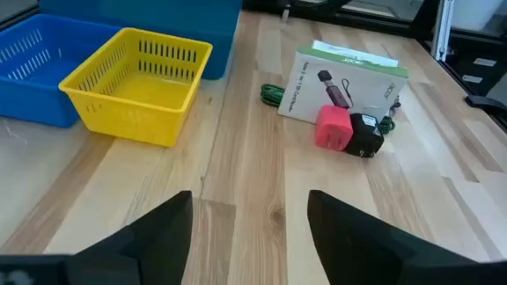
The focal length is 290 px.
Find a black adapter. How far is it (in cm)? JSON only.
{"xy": [367, 139], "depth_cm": 29.6}
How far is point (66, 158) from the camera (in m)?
0.262
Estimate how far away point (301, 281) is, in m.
0.207
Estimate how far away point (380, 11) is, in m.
0.728
